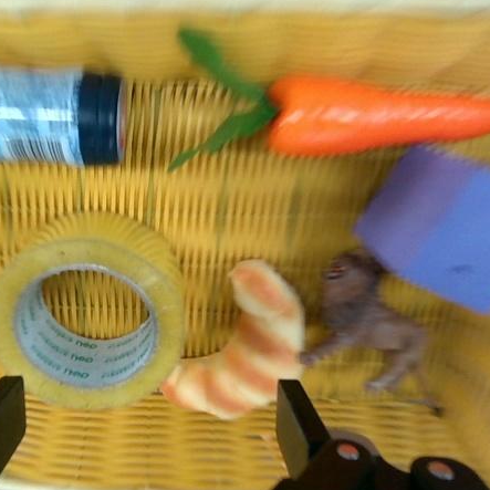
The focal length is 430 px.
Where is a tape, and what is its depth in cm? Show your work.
Pixel: (73, 369)
Opposite edges: (85, 214), (85, 408)
Span in pixels = 408 - 214 = 194 px
Real span ≈ 11.8 cm
Distance from the camera = focal length · real span / span in pixels = 430 · 11.8 / 194 = 26.2 cm
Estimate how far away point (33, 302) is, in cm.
26.6
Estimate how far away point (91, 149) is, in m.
0.210
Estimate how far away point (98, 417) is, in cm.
29.5
